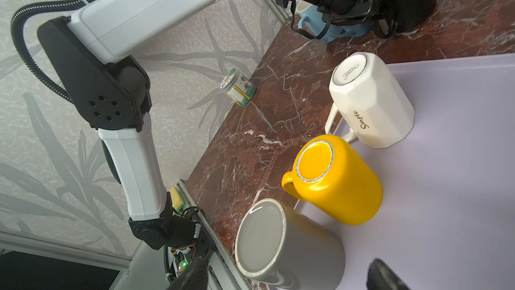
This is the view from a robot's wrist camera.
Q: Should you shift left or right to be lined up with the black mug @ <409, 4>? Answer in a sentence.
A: It's right for the black mug @ <409, 4>.
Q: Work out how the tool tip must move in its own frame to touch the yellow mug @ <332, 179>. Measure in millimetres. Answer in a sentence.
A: The fingertips will meet the yellow mug @ <332, 179> after a gripper-frame move of 52 mm to the right, 47 mm down and 125 mm forward.
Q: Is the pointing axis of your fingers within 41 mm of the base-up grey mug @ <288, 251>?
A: No
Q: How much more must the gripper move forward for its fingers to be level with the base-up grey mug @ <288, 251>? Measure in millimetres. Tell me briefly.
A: About 82 mm, forward only.
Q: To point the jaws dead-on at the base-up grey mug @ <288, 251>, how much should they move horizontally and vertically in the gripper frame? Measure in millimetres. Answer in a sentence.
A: Go 7 mm to the right and 94 mm down.
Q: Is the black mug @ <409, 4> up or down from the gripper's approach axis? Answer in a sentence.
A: In the gripper's own frame, pointing straight at the black mug @ <409, 4> requires the gripper to move up.
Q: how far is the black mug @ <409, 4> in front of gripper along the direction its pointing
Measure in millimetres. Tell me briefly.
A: 355 mm.
